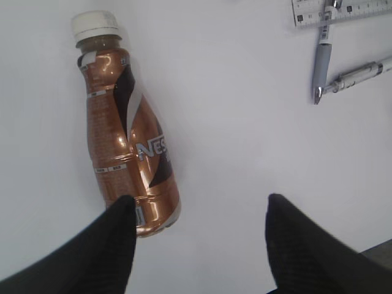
Input: Please give the horizontal and the vertical move that line up the jaws with the coffee at [125, 131].
Output: 5 cm to the left / 0 cm up
Input: What is the depth gap between the gripper fingertips and the coffee at [125, 131], along the approach direction only?
Output: approximately 9 cm
